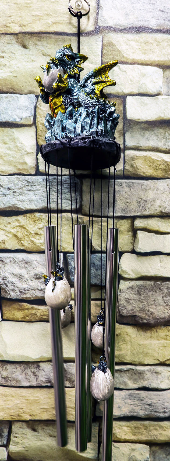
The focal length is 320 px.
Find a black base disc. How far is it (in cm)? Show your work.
Position in the image: (81, 152)
Edges: (41, 152), (120, 152)
Size in pixels = 120 - 41 = 79 px
Real size: about 9.9 cm
Distance from the camera = focal length * real size / size in pixels = 320 * 9.9 / 79 = 40.1 cm
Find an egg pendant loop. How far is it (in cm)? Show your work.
Position in the image: (101, 381)
Edges: (101, 355), (101, 401)
Size in pixels = 401 - 355 = 46 px
Real size: about 5.5 cm
Distance from the camera = focal length * real size / size in pixels = 320 * 5.5 / 46 = 38.3 cm
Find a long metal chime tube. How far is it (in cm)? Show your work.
Position in the image: (80, 331)
Edges: (80, 226), (81, 451)
Size in pixels = sqrt((81 - 80)^2 + (451 - 226)^2) = 225 px
Real size: about 27.4 cm
Distance from the camera = focal length * real size / size in pixels = 320 * 27.4 / 225 = 39.0 cm
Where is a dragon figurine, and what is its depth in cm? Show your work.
Position in the image: (77, 97)
Edges: (57, 50), (92, 134)
Size in pixels = sqrt((92 - 57)^2 + (134 - 50)^2) = 91 px
Real size: about 11.3 cm
Distance from the camera = focal length * real size / size in pixels = 320 * 11.3 / 91 = 39.7 cm
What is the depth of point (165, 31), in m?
0.487
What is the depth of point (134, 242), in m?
0.494
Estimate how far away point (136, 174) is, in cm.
49.0
